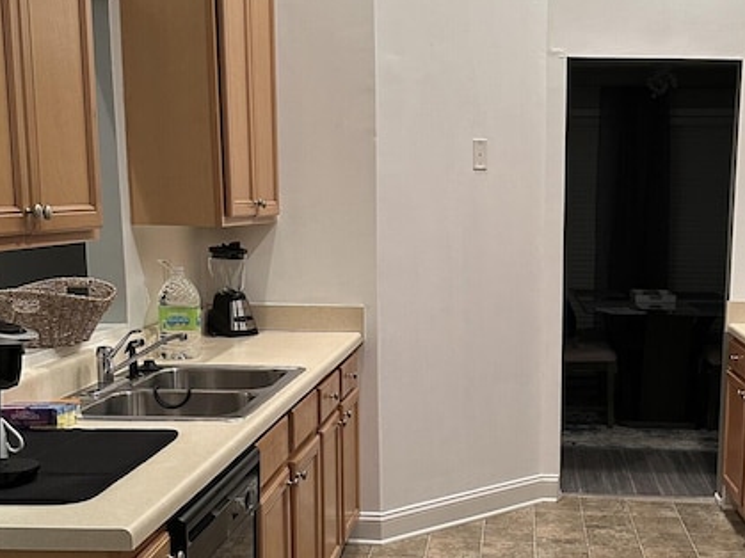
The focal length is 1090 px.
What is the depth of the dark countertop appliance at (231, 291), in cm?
437.9
